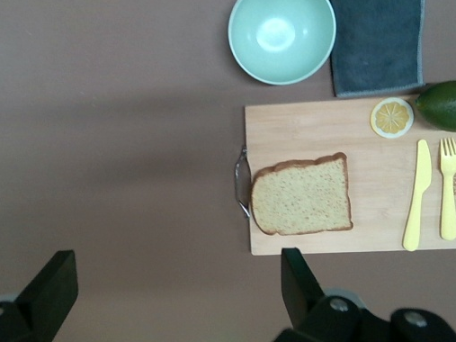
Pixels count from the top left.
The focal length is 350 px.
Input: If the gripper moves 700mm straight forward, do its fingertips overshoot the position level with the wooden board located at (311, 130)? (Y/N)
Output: Y
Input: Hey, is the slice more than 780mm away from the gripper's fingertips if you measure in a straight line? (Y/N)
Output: N
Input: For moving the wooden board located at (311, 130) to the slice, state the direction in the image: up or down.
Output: down
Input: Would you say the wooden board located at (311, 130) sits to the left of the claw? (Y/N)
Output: N
